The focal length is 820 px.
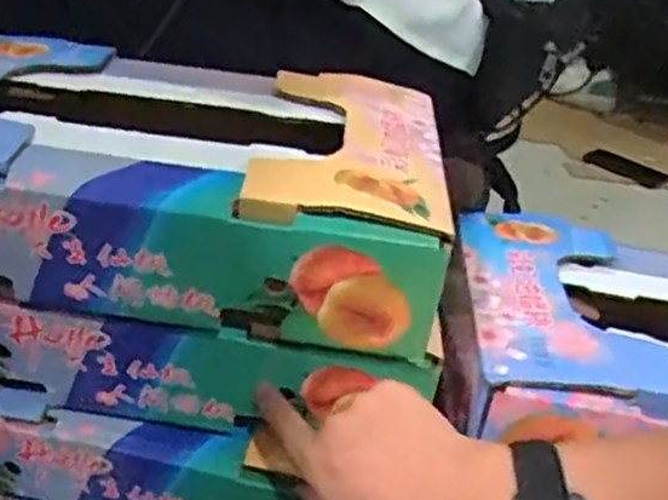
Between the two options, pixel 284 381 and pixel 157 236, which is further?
pixel 284 381

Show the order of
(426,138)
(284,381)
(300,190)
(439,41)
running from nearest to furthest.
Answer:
1. (300,190)
2. (284,381)
3. (426,138)
4. (439,41)

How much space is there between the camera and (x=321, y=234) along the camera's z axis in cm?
48.2

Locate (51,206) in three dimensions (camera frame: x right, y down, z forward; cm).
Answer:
(-17.0, -2.6, 48.1)

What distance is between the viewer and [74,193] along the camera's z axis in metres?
0.477

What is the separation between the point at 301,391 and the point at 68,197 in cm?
20.4

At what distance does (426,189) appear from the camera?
0.533 metres

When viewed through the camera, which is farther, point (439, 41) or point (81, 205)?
point (439, 41)

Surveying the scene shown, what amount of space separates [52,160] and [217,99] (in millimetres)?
179

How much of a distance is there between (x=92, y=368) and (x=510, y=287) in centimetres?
32.1

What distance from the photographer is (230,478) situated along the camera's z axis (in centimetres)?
57.3

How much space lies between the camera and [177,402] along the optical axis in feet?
1.889

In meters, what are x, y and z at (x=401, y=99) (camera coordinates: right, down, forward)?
(0.054, -0.122, 0.668)

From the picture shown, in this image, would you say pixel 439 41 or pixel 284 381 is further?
pixel 439 41

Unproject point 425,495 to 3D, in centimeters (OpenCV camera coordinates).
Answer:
(4.8, 13.0, 44.3)

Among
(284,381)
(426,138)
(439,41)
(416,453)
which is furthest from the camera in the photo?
(439,41)

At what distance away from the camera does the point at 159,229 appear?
48.6 centimetres

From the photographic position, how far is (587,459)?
42.4 centimetres

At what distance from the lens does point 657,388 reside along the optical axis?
0.551m

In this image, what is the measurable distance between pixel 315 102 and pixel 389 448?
0.298 meters

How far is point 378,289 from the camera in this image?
503 millimetres

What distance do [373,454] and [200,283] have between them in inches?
5.76

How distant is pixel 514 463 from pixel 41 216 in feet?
1.002
